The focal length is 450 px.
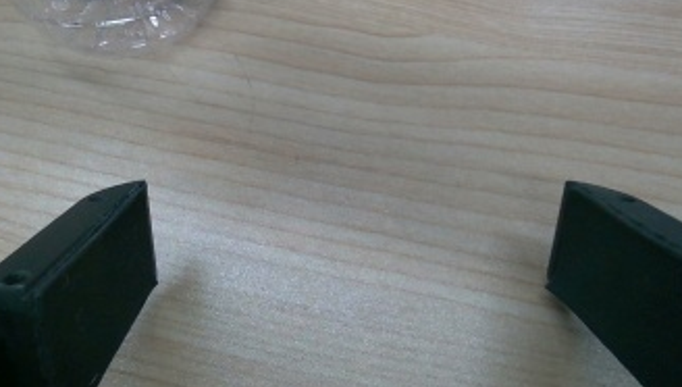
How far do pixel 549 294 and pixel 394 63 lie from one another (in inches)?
3.02

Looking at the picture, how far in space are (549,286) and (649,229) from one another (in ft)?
0.135

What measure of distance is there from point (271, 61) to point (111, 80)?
0.049 metres

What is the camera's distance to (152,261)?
0.086m

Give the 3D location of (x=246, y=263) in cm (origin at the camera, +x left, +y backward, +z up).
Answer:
(2.3, -11.1, -1.7)

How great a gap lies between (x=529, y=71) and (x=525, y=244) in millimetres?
56

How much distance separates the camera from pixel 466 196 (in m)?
0.120

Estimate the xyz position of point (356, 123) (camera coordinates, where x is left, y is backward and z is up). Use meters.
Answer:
(-0.004, -0.129, 0.020)

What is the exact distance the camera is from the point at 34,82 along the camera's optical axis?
131mm

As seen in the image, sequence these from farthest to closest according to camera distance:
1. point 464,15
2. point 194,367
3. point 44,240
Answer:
point 464,15, point 194,367, point 44,240

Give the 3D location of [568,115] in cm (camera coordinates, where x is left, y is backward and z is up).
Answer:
(-6.5, -13.2, 2.3)

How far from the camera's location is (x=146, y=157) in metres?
0.122

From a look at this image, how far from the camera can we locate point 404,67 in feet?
0.450

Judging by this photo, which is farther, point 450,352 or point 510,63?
point 510,63

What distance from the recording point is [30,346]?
5.5cm

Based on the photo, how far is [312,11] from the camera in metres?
0.147

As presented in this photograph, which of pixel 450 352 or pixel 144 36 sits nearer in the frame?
pixel 450 352

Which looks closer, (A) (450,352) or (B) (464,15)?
(A) (450,352)

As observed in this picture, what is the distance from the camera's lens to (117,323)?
2.89 inches

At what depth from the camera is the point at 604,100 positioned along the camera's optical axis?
0.442 ft

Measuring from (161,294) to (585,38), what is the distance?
0.146 metres

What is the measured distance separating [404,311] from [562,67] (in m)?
0.090

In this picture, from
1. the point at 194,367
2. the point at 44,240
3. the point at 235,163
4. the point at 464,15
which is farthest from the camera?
the point at 464,15
